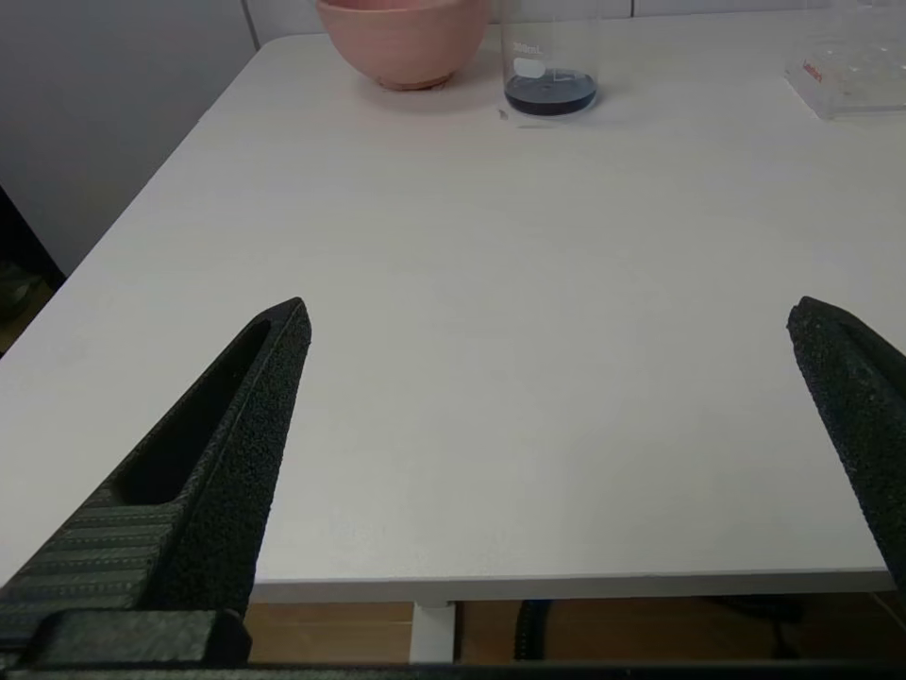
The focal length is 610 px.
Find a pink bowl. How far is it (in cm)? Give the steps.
Pixel: (407, 41)
Edge pixels: (334, 44), (478, 44)
Size in pixels = 478 - 334 = 144 px
Actual size: about 11.5 cm
Depth = focal length * actual size / size in pixels = 610 * 11.5 / 144 = 48.7 cm
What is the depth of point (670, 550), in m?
0.22
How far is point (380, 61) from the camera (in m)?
0.48
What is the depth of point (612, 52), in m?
0.54
